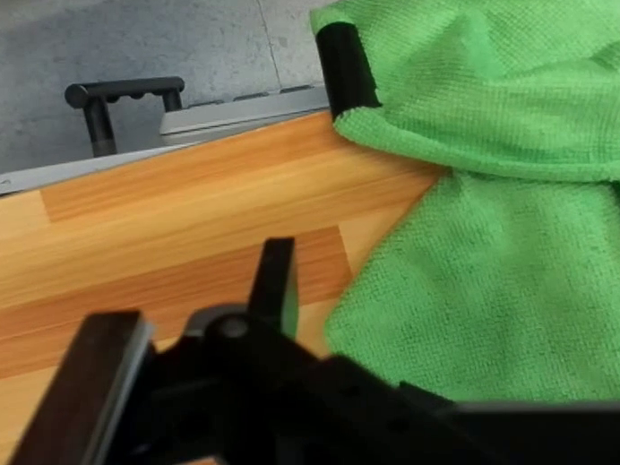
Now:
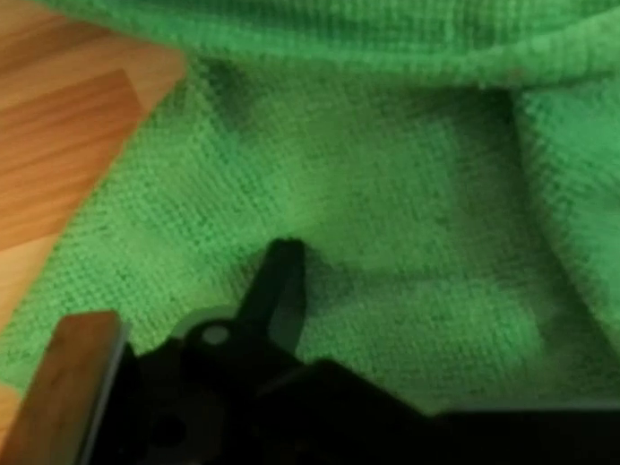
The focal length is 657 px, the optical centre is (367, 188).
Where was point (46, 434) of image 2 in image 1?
on the gripper
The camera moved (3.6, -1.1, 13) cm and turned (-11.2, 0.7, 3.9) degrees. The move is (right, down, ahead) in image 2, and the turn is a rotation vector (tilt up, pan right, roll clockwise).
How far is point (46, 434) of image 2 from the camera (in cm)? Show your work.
Same point in image 1: it moves with the camera, so can't triangulate
Depth ≈ 8.8 cm
